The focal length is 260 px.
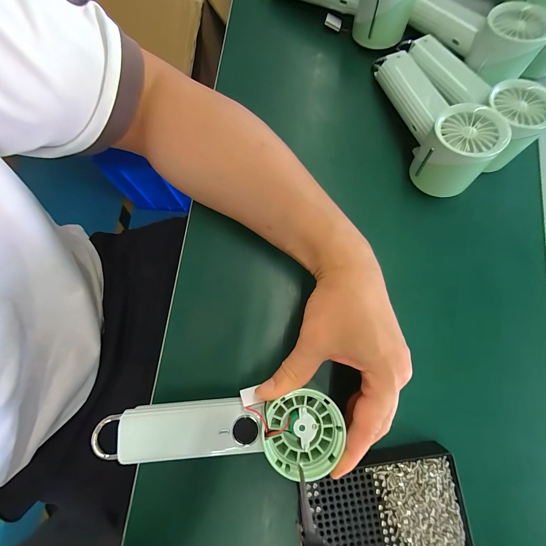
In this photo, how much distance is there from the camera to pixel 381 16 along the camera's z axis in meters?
0.290

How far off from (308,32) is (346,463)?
46.4cm

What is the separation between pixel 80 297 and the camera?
287 mm

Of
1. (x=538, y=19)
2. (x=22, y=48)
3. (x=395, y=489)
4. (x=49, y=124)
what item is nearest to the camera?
(x=22, y=48)

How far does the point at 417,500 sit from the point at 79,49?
43.8 cm

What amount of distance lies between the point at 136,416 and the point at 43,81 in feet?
0.823

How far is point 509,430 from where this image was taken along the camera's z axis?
28.4cm

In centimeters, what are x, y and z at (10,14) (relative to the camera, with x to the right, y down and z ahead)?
(-15.9, -15.6, 15.8)

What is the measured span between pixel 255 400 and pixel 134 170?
0.866m

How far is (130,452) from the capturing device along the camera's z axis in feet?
0.671

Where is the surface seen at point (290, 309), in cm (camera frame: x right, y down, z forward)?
(1.8, 3.7, 27.1)

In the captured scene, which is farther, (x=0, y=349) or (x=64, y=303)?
(x=64, y=303)

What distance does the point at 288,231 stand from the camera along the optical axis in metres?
0.216

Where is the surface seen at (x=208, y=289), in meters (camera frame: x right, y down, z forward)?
(-0.068, 0.018, 0.278)

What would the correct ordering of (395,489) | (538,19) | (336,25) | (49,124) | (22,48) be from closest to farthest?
(22,48) < (49,124) < (395,489) < (538,19) < (336,25)

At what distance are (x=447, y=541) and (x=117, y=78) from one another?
0.458 metres

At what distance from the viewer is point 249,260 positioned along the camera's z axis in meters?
0.280

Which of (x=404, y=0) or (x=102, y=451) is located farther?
(x=404, y=0)

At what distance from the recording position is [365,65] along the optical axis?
1.065ft

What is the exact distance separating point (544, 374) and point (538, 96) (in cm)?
28.3

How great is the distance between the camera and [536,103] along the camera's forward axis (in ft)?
0.815

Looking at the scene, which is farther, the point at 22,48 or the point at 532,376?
the point at 532,376

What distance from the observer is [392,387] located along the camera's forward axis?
174 mm
